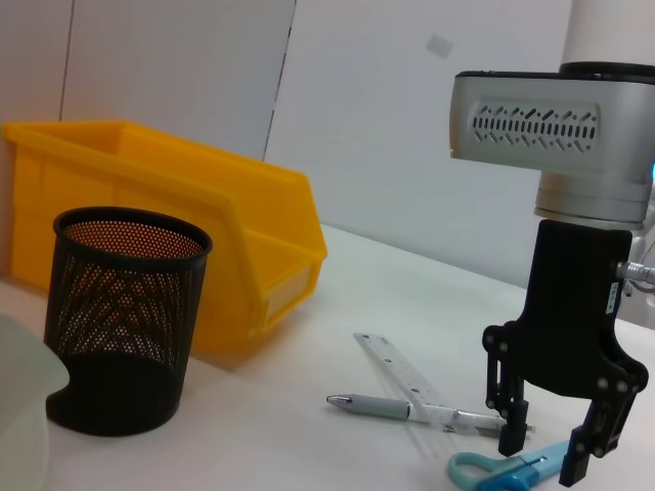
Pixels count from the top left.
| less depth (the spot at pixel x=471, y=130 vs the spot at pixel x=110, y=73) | the spot at pixel x=471, y=130 |
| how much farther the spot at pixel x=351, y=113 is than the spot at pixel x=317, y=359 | 35.3 cm |
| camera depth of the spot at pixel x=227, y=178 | 53.7 cm |
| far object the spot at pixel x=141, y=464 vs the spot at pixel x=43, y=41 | the spot at pixel x=43, y=41 |
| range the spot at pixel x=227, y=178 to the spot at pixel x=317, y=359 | 17.5 cm |
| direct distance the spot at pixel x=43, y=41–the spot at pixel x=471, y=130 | 32.5 cm |
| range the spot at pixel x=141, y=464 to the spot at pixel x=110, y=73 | 34.5 cm |
